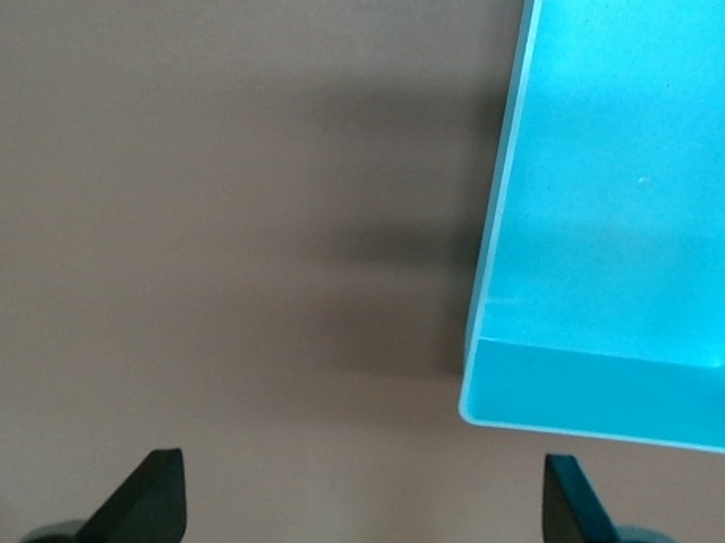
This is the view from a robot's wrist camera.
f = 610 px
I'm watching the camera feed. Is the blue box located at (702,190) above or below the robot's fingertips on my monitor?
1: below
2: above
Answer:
2: above
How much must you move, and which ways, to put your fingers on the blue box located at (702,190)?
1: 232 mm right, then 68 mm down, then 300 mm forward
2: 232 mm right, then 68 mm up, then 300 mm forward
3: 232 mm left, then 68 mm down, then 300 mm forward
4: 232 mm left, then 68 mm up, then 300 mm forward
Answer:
2: 232 mm right, then 68 mm up, then 300 mm forward
